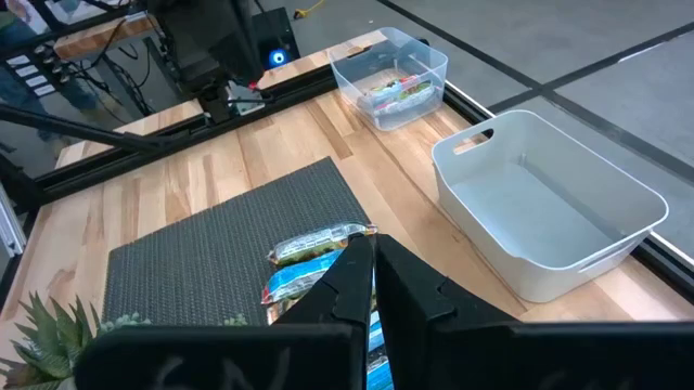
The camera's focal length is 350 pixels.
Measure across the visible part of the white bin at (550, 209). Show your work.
Physical span ≈ 15.5 cm
Edge pixels: (480, 250), (585, 146)
Span in pixels = √((585 - 480)² + (250 - 146)²) = 148 px
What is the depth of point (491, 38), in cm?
242.6
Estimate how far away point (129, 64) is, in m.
1.64
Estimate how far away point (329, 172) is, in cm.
53.9
